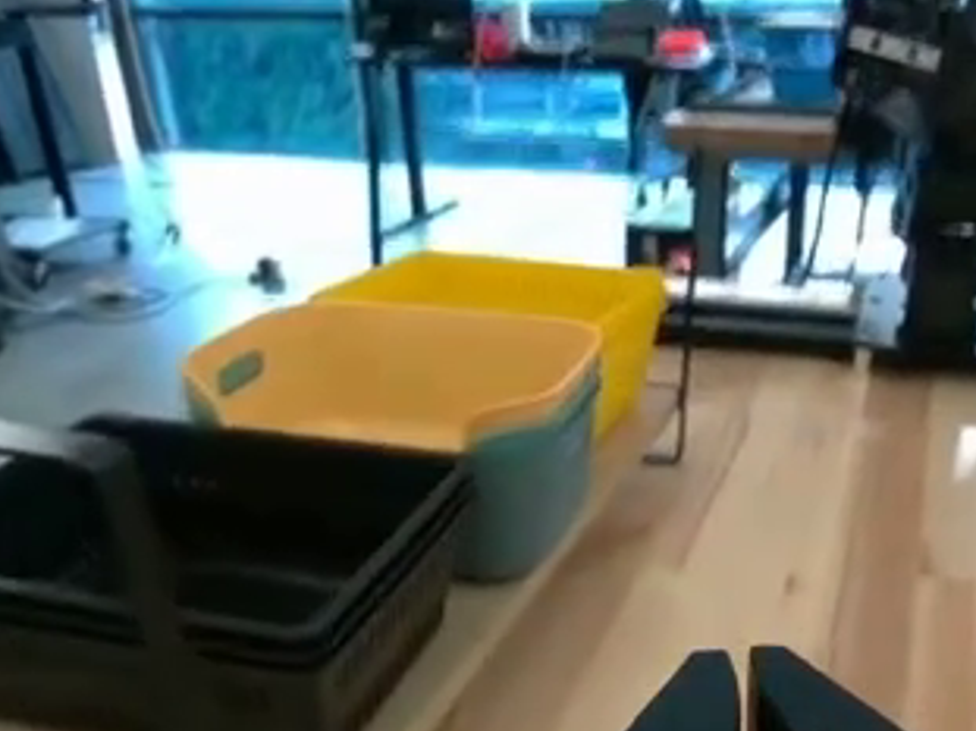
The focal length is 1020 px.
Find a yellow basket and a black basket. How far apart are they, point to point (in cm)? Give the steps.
Yellow basket: at (359, 371), depth: about 46.1 cm
Black basket: at (309, 525), depth: about 36.4 cm
Difference in the image plane: about 7.0 cm
Depth difference = 46.1 - 36.4 = 9.7 cm
Straight-line distance = sqrt(difference in the image plane^2 + depth difference^2) = sqrt(7.0^2 + 9.7^2) = 12.0 cm
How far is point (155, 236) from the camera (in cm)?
458.5
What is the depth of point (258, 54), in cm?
453.3
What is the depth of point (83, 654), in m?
0.276
